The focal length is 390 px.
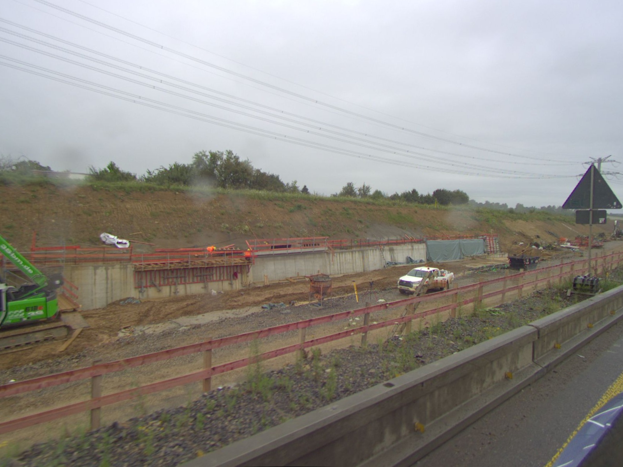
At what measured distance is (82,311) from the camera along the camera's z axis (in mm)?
21709

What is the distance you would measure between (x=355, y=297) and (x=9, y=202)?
1108 inches

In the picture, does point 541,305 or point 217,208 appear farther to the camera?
point 217,208

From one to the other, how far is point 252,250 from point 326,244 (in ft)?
32.0

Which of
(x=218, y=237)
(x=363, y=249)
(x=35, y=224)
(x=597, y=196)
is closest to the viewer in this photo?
(x=597, y=196)

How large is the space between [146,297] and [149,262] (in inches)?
101

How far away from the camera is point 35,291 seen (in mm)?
17560

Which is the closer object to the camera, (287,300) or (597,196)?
(597,196)

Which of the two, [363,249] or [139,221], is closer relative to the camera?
[139,221]

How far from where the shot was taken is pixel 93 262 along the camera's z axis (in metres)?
27.5

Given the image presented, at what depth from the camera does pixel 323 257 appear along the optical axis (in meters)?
41.6

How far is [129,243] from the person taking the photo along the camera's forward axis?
31.0 metres

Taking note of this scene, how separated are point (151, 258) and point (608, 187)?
29.7 metres

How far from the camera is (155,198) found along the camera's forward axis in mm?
37733

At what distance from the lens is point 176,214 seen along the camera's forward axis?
3703 centimetres

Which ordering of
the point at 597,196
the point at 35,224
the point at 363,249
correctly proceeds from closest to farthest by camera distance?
the point at 597,196, the point at 35,224, the point at 363,249

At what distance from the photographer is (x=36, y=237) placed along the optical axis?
27.3 m

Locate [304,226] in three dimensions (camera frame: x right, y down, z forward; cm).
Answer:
(-87, -77, 4579)

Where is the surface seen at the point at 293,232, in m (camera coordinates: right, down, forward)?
(-2.12, -0.10, 43.66)

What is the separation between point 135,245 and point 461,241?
163 feet

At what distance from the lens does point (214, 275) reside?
108 ft

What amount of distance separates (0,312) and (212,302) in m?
11.6

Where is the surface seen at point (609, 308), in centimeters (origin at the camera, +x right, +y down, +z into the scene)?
(477, 116, 651)
